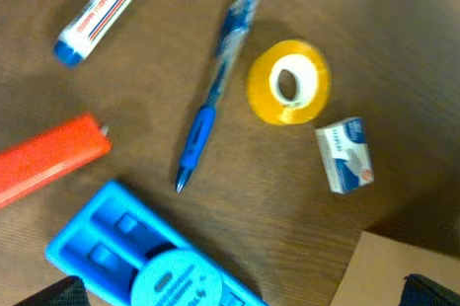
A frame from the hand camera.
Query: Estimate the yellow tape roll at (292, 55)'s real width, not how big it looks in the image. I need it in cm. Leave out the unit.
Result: 5.8
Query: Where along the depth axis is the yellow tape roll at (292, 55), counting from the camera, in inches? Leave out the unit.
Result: 8.4
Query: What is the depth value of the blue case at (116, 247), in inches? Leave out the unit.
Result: 6.9
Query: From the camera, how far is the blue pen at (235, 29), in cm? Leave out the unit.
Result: 20.5
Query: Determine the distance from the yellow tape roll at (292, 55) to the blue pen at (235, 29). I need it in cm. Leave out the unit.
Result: 4.1
